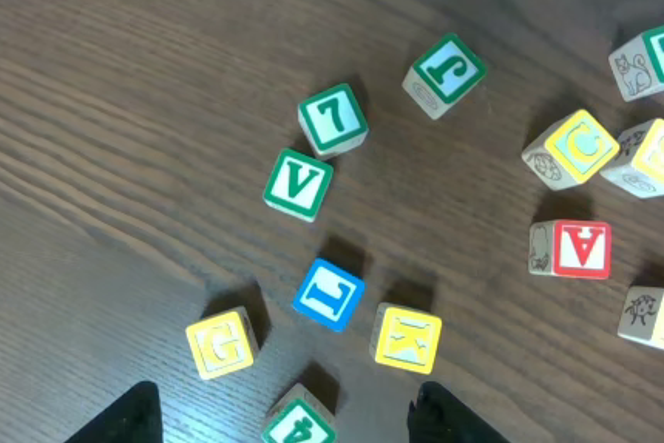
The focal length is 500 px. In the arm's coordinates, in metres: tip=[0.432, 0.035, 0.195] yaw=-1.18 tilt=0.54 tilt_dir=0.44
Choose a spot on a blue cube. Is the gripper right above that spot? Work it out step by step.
Blue cube: at (331, 292)
Going straight down, the gripper lands at: (289, 318)
Gap right in the image ~ 0.022 m
Gap up in the image ~ 0.016 m
Image right, in the arm's axes = (cos(yaw), sin(yaw)) = (cos(-1.18), sin(-1.18)) = (0.381, -0.925)
Image up, in the arm's axes = (-sin(yaw), cos(yaw)) = (0.925, 0.381)
Move = gap right * image right + gap up * image up = 0.022 * (0.381, -0.925) + 0.016 * (0.925, 0.381) = (0.023, -0.014) m
New position = tip + move = (0.432, 0.035) + (0.023, -0.014) = (0.455, 0.021) m
Distance to move = sqrt(0.023**2 + (-0.014)**2) = 0.027 m
Lined up (within 0.02 m)? 0.027 >= 0.02, so no
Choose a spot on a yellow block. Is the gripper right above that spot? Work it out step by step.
Yellow block: at (221, 346)
Going straight down, the gripper lands at: (289, 318)
Gap right in the image ~ -0.035 m
Gap up in the image ~ -0.012 m
Image right, in the arm's axes = (cos(yaw), sin(yaw)) = (cos(-1.18), sin(-1.18)) = (0.381, -0.925)
Image up, in the arm's axes = (-sin(yaw), cos(yaw)) = (0.925, 0.381)
Move = gap right * image right + gap up * image up = -0.035 * (0.381, -0.925) + (-0.012) * (0.925, 0.381) = (-0.024, 0.028) m
New position = tip + move = (0.432, 0.035) + (-0.024, 0.028) = (0.408, 0.063) m
Distance to move = sqrt((-0.024)**2 + 0.028**2) = 0.037 m
Lined up (within 0.02 m)? 0.037 >= 0.02, so no
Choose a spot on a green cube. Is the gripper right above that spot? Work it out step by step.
Green cube: at (300, 179)
Going straight down, the gripper lands at: (289, 318)
Gap right in the image ~ 0.005 m
Gap up in the image ~ 0.076 m
Image right, in the arm's axes = (cos(yaw), sin(yaw)) = (cos(-1.18), sin(-1.18)) = (0.381, -0.925)
Image up, in the arm's axes = (-sin(yaw), cos(yaw)) = (0.925, 0.381)
Move = gap right * image right + gap up * image up = 0.005 * (0.381, -0.925) + 0.076 * (0.925, 0.381) = (0.072, 0.024) m
New position = tip + move = (0.432, 0.035) + (0.072, 0.024) = (0.504, 0.059) m
Distance to move = sqrt(0.072**2 + 0.024**2) = 0.076 m
Lined up (within 0.02 m)? 0.076 >= 0.02, so no
